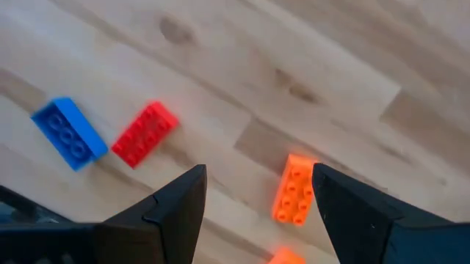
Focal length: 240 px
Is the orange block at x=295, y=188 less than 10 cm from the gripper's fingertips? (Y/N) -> N
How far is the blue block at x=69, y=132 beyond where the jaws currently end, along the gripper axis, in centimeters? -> 11.7 cm
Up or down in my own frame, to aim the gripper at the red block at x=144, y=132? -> down
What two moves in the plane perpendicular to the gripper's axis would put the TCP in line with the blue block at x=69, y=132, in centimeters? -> 17.5 cm left, then 2.4 cm down
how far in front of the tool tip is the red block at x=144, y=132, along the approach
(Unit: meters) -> 0.113 m
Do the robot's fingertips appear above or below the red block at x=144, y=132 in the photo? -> below
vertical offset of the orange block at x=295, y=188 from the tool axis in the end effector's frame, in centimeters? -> 7.2 cm down
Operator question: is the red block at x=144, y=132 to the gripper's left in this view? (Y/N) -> Y
